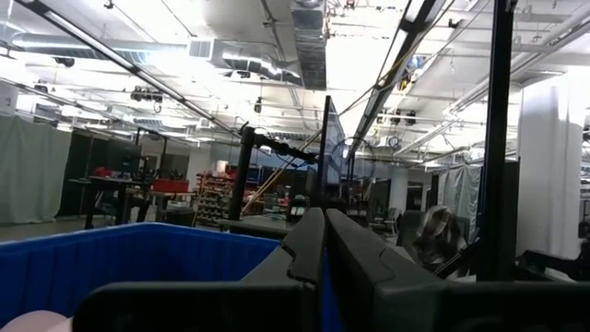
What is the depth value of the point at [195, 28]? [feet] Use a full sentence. In camera coordinates, the point at [195, 28] has a depth of 11.4 ft.
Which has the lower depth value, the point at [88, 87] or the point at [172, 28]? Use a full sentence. Weighing the point at [88, 87] against the point at [172, 28] for camera distance, the nearer is the point at [172, 28].
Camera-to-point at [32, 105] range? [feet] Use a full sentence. The point at [32, 105] appears at a camera distance of 15.1 ft.
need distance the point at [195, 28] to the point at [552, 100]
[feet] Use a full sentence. The distance of the point at [195, 28] from the point at [552, 100] is about 13.6 ft.
